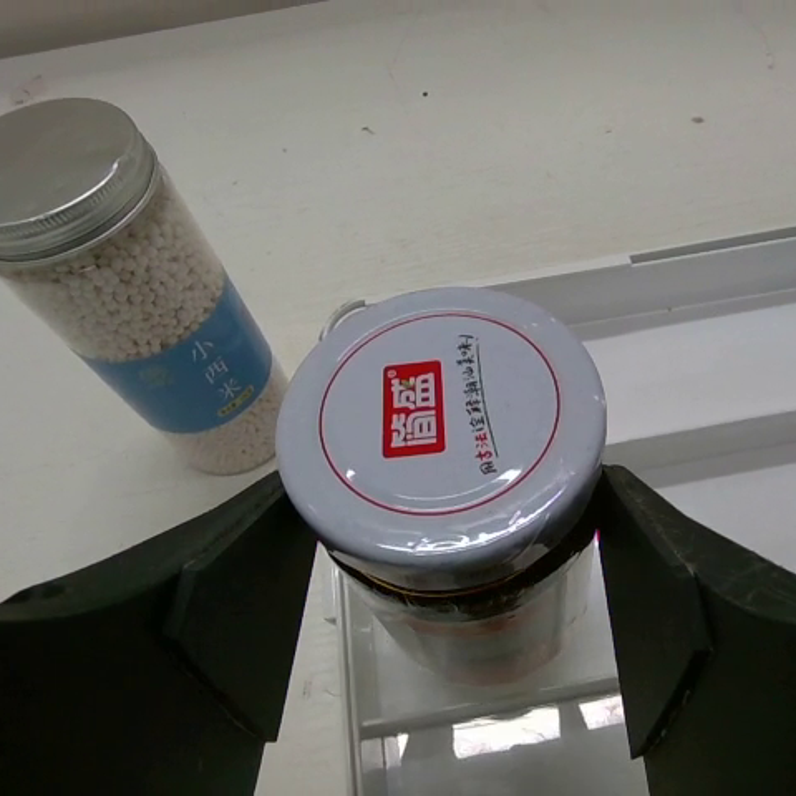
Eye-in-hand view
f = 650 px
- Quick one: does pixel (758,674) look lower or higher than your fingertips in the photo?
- In the photo, pixel (758,674) appears lower than the fingertips.
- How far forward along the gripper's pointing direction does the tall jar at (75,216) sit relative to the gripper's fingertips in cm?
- The along-axis distance from the fingertips to the tall jar at (75,216) works out to 6.5 cm.
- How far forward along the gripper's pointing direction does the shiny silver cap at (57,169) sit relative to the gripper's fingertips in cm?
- The along-axis distance from the fingertips to the shiny silver cap at (57,169) works out to 8.0 cm.
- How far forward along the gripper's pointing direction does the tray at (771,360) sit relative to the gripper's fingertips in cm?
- The along-axis distance from the fingertips to the tray at (771,360) works out to 12.3 cm.
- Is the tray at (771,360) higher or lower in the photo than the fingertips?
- In the photo, the tray at (771,360) appears higher than the fingertips.
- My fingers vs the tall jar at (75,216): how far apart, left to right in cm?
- Compared with the fingertips, the tall jar at (75,216) sits off to the side by 10.4 cm to the left.
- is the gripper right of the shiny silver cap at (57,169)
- yes
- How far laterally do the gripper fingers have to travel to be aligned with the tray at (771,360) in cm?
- With respect to the gripper tips, the lateral displacement of the tray at (771,360) is 13.8 cm to the right.
